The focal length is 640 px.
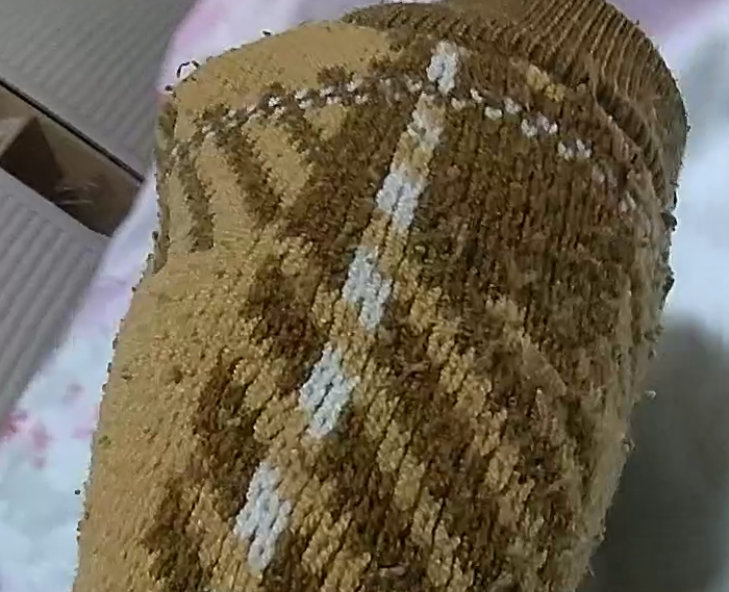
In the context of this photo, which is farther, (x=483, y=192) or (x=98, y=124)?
(x=98, y=124)

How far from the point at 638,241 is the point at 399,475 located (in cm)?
4.6

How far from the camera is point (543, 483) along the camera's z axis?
0.06m

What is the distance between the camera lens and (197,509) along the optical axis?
0.182 ft

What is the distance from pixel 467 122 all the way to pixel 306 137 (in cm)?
1.9

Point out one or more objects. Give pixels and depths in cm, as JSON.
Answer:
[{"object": "sock", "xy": [361, 362], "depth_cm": 6.0}]

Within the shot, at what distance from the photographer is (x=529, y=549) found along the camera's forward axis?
6.0 cm

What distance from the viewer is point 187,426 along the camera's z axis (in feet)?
0.20

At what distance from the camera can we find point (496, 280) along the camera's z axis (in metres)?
0.07

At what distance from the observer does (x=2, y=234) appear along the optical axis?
1.39 m

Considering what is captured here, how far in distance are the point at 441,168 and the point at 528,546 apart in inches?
1.63

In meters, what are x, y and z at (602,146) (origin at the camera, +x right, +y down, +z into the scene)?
(0.031, -0.021, 0.079)

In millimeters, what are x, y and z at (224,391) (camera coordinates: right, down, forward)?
(-13, 9, 60)

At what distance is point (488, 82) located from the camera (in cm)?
7.9

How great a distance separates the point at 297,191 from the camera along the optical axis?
71mm

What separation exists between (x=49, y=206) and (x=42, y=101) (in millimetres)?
330

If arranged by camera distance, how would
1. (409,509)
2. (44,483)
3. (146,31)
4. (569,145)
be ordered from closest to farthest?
1. (409,509)
2. (569,145)
3. (44,483)
4. (146,31)

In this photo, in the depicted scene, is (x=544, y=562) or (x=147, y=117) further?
(x=147, y=117)
